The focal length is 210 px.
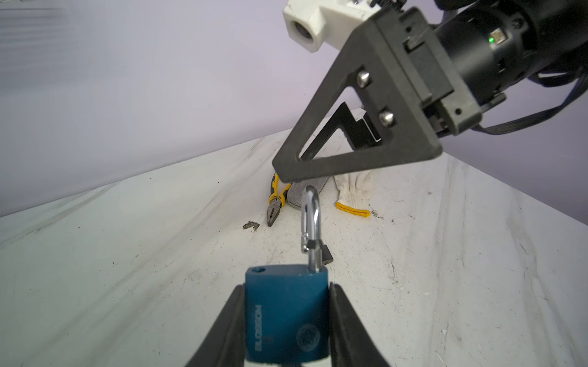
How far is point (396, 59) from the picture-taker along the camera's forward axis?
0.091 m

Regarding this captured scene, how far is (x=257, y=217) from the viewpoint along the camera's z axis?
41.7 cm

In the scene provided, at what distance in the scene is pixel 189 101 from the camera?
50.5cm

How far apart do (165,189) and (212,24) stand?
354mm

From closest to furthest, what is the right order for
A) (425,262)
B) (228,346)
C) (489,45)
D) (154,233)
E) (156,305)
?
(228,346), (489,45), (156,305), (425,262), (154,233)

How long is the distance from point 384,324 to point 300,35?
344 millimetres

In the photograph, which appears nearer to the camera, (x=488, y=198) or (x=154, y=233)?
(x=154, y=233)

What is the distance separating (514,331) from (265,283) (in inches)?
15.94

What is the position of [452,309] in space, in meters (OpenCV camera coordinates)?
(0.239, 0.177, 0.301)

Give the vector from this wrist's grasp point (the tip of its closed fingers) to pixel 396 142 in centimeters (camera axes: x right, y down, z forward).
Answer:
(5.0, -6.7, 0.2)

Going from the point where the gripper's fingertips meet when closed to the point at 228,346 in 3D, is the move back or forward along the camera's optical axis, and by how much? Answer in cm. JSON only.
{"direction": "back", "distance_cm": 3.0}

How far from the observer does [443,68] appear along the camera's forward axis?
99 mm

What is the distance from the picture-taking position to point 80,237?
1.245ft

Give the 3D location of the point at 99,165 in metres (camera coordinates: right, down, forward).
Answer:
(-0.442, -0.033, 0.483)

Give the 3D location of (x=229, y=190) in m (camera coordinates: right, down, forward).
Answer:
(-0.134, 0.021, 0.470)

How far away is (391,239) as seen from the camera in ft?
1.263

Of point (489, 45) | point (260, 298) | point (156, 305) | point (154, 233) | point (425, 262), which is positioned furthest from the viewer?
point (154, 233)

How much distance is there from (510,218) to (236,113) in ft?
2.208

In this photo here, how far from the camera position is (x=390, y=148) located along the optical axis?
0.097m

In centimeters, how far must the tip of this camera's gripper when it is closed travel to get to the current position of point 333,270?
27.3

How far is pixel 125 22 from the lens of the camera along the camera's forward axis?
0.380m

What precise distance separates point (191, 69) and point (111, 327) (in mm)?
465

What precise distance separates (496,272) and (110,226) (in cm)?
69.3

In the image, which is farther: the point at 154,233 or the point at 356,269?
the point at 154,233

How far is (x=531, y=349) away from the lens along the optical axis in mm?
269

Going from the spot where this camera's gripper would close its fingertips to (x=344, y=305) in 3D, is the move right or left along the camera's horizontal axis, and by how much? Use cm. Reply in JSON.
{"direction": "right", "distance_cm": 2.2}
